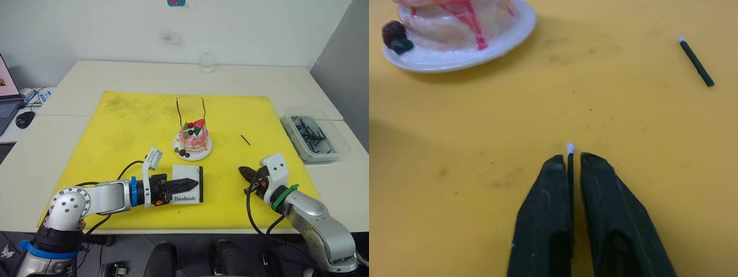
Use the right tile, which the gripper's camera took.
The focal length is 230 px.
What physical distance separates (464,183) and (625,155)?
78mm

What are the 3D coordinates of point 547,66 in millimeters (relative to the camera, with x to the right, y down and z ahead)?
(-5, -49, 158)

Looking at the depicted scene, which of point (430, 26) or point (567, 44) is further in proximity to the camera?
point (567, 44)

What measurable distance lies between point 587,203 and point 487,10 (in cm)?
14.0

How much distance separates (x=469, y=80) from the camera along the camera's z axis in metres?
0.155

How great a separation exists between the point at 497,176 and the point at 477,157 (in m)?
0.017

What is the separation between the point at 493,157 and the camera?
113mm

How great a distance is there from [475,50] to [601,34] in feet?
0.327

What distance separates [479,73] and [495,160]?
7.9 cm

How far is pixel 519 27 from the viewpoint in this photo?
16.8 cm

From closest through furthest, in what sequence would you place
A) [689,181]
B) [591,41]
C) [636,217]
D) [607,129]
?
1. [636,217]
2. [689,181]
3. [607,129]
4. [591,41]

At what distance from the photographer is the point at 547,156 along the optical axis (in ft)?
0.361

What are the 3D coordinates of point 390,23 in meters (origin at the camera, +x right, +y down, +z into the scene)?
(-0.124, -0.086, 0.167)

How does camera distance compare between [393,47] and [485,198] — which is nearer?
[485,198]

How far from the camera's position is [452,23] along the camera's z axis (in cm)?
14.3

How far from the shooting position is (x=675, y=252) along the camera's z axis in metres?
0.080

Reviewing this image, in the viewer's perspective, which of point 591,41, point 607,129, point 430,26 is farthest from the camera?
point 591,41

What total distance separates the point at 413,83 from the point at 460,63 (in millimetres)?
41

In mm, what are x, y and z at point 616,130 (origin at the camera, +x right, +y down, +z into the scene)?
(33, -3, 117)

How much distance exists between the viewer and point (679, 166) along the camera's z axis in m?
0.102

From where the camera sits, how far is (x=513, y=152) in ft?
0.373

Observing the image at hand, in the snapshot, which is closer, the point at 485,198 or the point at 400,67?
the point at 485,198

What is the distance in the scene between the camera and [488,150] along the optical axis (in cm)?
11.6
